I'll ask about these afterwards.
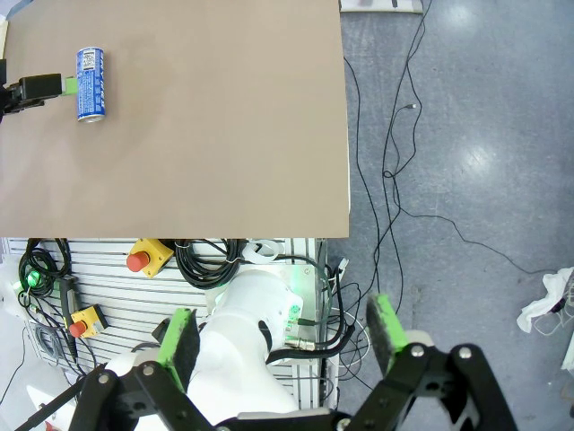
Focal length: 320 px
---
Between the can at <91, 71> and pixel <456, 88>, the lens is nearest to the can at <91, 71>.
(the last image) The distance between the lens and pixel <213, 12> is 17.2 inches.
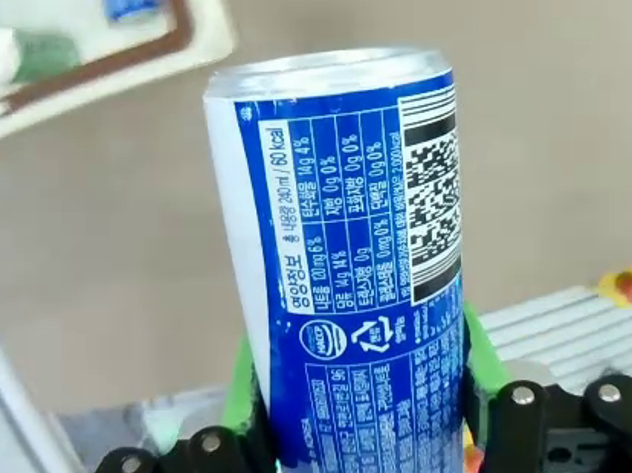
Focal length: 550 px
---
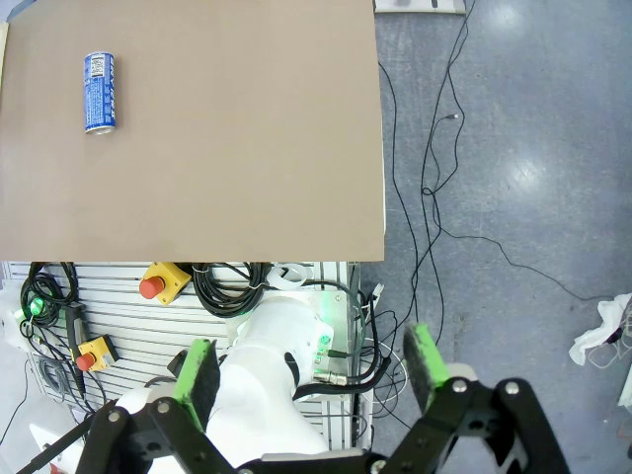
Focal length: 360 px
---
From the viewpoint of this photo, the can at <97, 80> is 17.4 inches away.
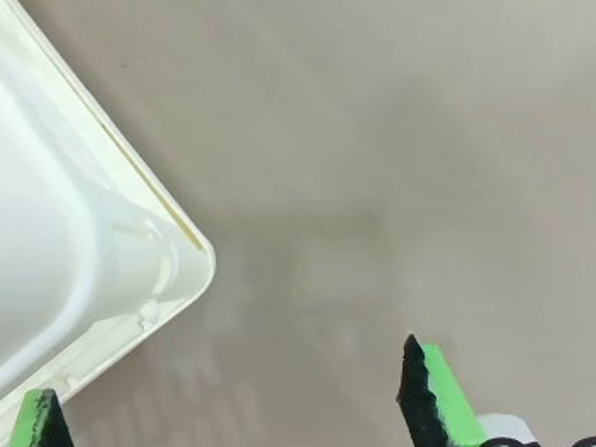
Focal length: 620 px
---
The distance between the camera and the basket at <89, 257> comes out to 3.0 inches.
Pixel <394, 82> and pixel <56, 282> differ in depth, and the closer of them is pixel <56, 282>.
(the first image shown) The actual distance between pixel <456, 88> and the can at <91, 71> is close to 52.0 inches.
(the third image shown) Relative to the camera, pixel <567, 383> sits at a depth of 52.7 inches.
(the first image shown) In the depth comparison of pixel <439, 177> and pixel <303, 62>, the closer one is pixel <303, 62>.
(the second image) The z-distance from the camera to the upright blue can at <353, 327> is 4.2 inches.
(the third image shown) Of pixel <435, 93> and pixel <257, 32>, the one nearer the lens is pixel <257, 32>.
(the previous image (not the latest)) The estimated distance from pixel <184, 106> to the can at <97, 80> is 6.4 inches.
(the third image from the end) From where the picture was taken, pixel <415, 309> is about 4.3 inches away.
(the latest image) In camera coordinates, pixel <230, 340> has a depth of 9.7 inches.
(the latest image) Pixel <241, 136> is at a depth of 10.0 inches.
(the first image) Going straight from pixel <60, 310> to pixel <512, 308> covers 74.8 inches.
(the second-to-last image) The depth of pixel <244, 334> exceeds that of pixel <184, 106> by 3.1 inches.
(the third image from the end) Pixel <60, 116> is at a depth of 20.6 inches.
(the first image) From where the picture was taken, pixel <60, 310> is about 31.0 inches away.
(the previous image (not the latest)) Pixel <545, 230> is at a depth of 48.8 inches.
